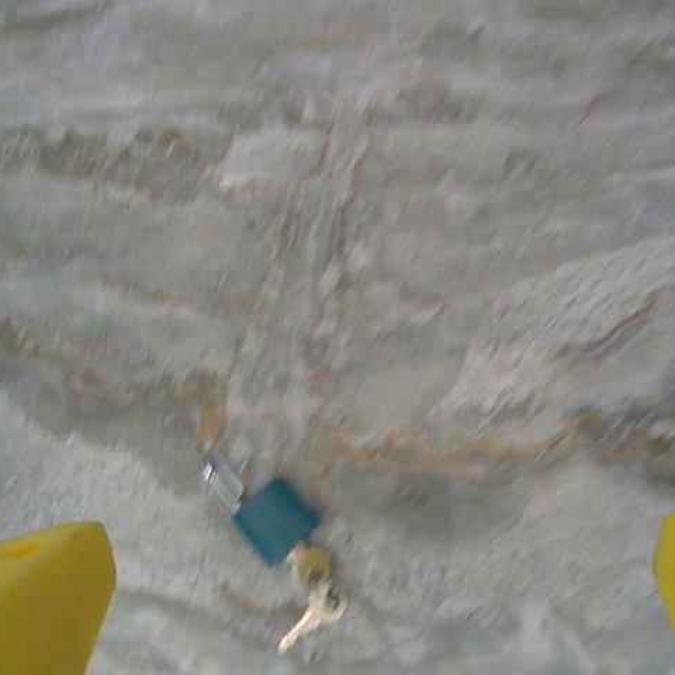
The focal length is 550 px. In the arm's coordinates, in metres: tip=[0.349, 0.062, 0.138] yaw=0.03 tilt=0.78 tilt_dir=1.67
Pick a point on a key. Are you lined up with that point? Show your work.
Key: pixel (310, 609)
Spot straight below the gripper: (408, 535)
Error right in the image ≈ -0.038 m
Error up in the image ≈ -0.025 m
Image right, in the arm's axes = (cos(yaw), sin(yaw)) = (cos(0.03), sin(0.03)) = (1.000, 0.030)
Image up, in the arm's axes = (-sin(yaw), cos(yaw)) = (-0.030, 1.000)
Move = error right * image right + error up * image up = -0.038 * (1.000, 0.030) + (-0.025) * (-0.030, 1.000) = (-0.037, -0.026) m
Target = tip + move = (0.349, 0.062) + (-0.037, -0.026) = (0.312, 0.036) m
Distance to move = sqrt((-0.037)^2 + (-0.026)^2) = 0.045 m
Lined up (within 0.02 m)? 0.045 >= 0.02, so no
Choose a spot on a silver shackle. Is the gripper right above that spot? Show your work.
Silver shackle: pixel (224, 483)
Spot straight below the gripper: (408, 535)
Error right in the image ≈ -0.072 m
Error up in the image ≈ 0.021 m
Image right, in the arm's axes = (cos(yaw), sin(yaw)) = (cos(0.03), sin(0.03)) = (1.000, 0.030)
Image up, in the arm's axes = (-sin(yaw), cos(yaw)) = (-0.030, 1.000)
Move = error right * image right + error up * image up = -0.072 * (1.000, 0.030) + 0.021 * (-0.030, 1.000) = (-0.073, 0.019) m
Target = tip + move = (0.349, 0.062) + (-0.073, 0.019) = (0.276, 0.081) m
Distance to move = sqrt((-0.073)^2 + 0.019^2) = 0.075 m
Lined up (within 0.02 m)? 0.075 >= 0.02, so no
